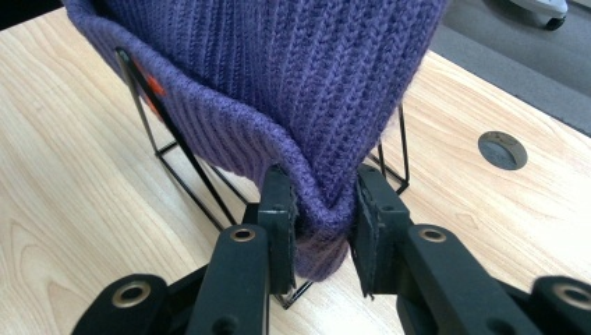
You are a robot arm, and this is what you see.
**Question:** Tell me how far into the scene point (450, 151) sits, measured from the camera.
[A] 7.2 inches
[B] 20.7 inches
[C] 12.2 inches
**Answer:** C

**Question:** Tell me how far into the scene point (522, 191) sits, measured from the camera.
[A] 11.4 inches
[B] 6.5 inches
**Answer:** A

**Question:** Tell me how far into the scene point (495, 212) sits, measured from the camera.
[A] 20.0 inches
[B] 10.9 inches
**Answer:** B

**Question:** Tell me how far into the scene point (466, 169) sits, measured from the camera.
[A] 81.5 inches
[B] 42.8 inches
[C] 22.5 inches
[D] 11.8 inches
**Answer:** D

